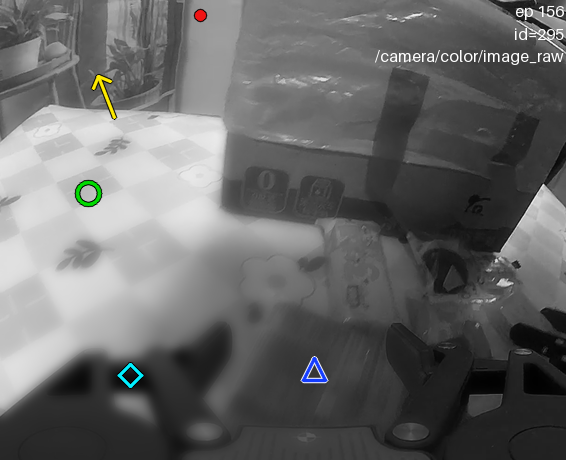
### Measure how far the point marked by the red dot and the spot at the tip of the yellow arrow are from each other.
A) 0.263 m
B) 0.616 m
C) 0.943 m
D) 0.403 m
B

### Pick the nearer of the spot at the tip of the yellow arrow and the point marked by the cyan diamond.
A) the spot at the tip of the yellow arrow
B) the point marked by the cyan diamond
B

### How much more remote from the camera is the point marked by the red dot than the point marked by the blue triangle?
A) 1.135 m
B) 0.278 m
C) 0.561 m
A

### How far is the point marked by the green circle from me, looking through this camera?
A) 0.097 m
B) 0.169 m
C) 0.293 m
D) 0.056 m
C

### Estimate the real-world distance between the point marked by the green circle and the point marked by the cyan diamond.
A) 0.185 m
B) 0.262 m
B

